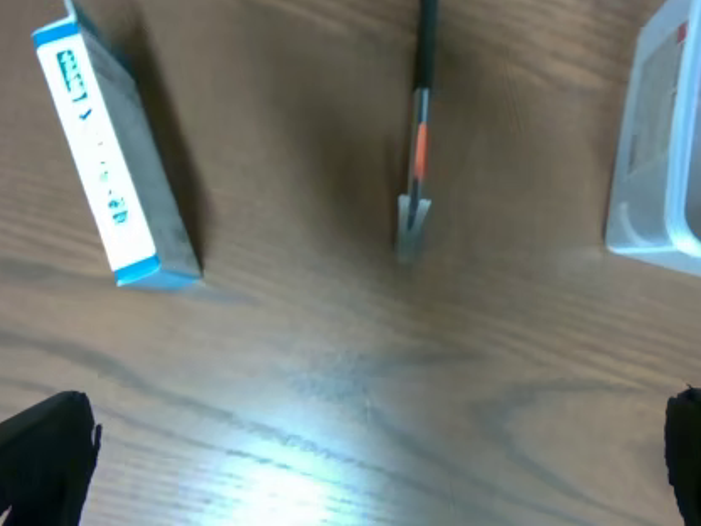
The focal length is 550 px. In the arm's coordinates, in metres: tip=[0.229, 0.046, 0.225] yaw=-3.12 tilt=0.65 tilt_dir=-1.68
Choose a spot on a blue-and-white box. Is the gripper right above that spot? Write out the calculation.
Blue-and-white box: pixel (93, 86)
Where the gripper would land: (357, 351)
Offset right in the image: about -0.131 m
Offset up in the image: about 0.127 m
Image right, in the arm's axes = (cos(yaw), sin(yaw)) = (cos(-3.12), sin(-3.12)) = (-1.000, -0.022)
Image up, in the arm's axes = (-sin(yaw), cos(yaw)) = (0.022, -1.000)
Move = offset right * image right + offset up * image up = -0.131 * (-1.000, -0.022) + 0.127 * (0.022, -1.000) = (0.134, -0.124) m
Goal = tip + move = (0.229, 0.046) + (0.134, -0.124) = (0.363, -0.078) m
Length of the move = sqrt(0.134^2 + (-0.124)^2) = 0.183 m
Lined up (within 0.02 m)? 0.183 >= 0.02, so no
